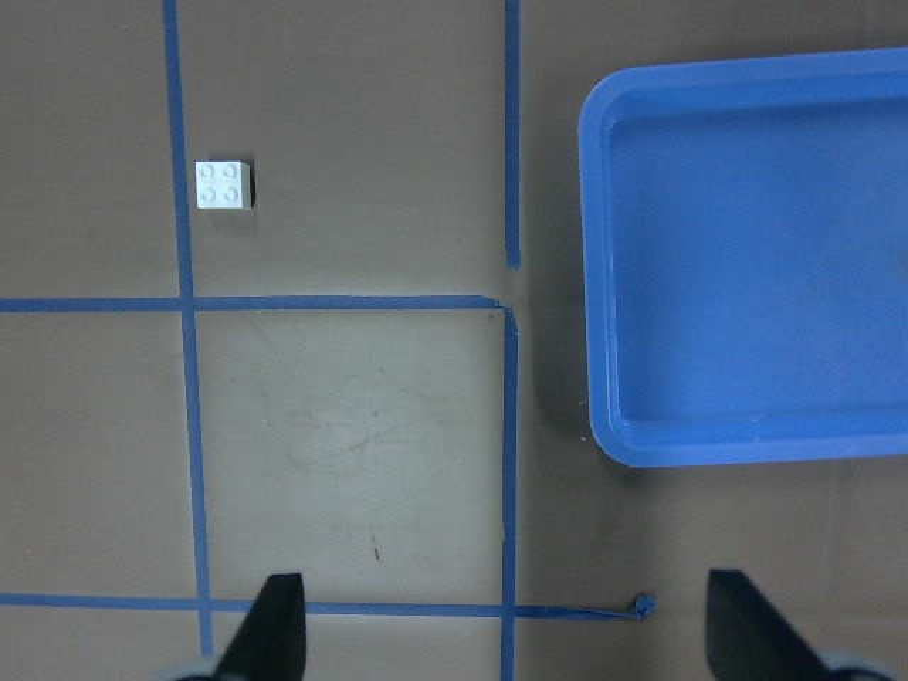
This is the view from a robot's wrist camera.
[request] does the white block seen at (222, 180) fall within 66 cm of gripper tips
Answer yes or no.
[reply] yes
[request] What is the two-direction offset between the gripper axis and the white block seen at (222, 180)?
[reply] Go 18.2 cm to the left and 13.7 cm up.
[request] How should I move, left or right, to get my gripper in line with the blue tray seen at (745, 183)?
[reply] Easy: right.
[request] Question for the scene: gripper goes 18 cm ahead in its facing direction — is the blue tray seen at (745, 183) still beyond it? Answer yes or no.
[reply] yes
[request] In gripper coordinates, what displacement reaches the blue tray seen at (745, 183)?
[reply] In the gripper's frame, the offset from the fingertips to the blue tray seen at (745, 183) is 18.5 cm to the right, 13.4 cm up and 31.5 cm forward.
